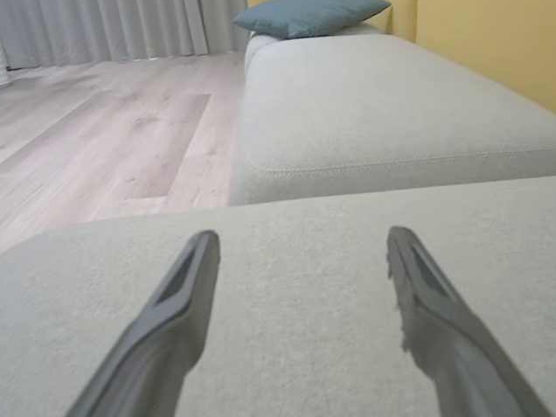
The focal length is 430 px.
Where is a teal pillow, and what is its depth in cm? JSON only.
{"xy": [310, 14], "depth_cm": 157.3}
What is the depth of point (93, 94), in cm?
253.4
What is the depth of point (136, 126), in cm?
191.9
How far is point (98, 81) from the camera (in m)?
2.855
